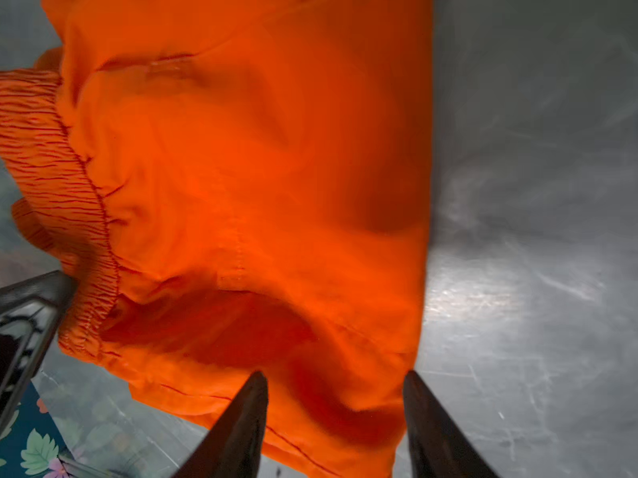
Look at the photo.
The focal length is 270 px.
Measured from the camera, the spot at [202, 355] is 0.161 m away.
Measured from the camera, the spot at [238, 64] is 0.115 m away.
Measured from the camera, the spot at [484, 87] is 0.102 m away.
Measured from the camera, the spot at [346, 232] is 0.129 m away.
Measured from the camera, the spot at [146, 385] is 0.183 m away.
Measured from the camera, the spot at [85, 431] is 0.461 m away.
